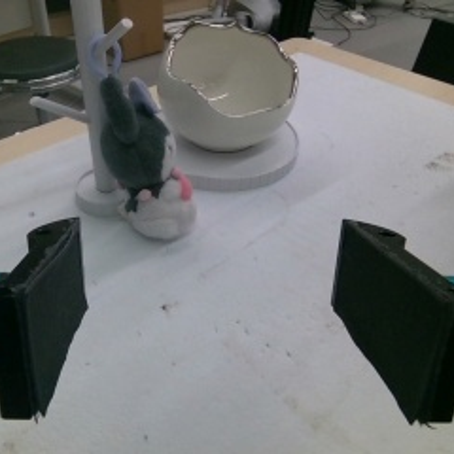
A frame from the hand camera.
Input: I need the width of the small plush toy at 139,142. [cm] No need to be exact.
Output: Just about 5 cm.
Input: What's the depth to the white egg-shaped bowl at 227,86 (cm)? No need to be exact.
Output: Somewhere near 45 cm.
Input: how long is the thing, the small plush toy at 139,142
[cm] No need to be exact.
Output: Around 12 cm, longest side.
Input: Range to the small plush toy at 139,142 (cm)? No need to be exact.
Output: Roughly 29 cm from the viewpoint.
